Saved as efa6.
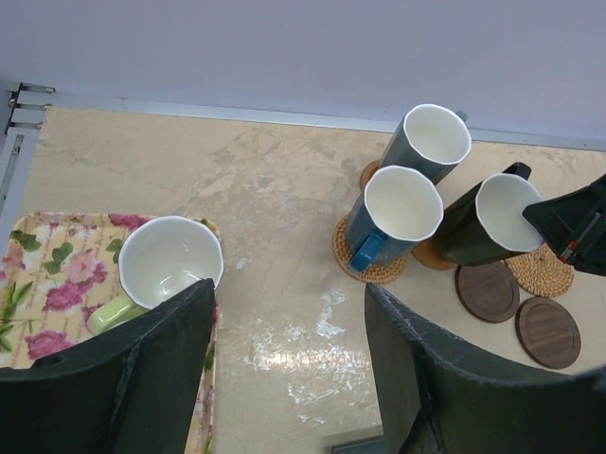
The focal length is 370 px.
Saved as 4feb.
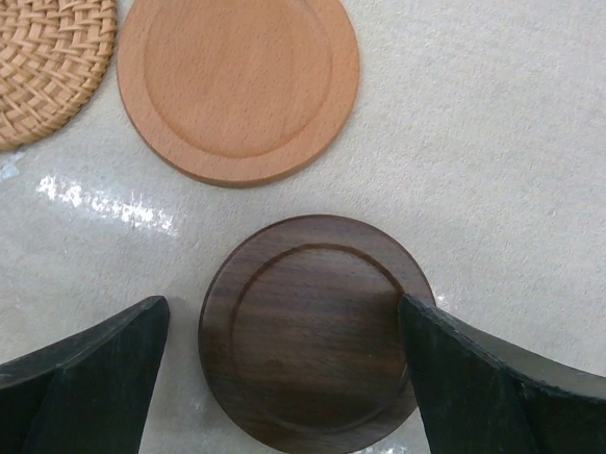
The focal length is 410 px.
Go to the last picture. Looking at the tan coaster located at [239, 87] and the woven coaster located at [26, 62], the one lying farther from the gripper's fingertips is the woven coaster.
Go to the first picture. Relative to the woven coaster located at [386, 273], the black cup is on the right in the image.
